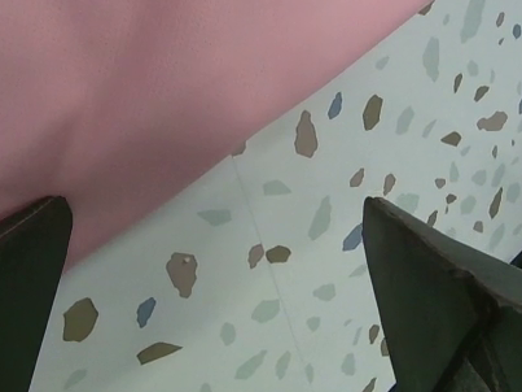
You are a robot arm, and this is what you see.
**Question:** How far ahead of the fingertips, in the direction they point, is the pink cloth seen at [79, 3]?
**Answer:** about 3cm

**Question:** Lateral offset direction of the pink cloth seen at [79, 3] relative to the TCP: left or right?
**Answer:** left

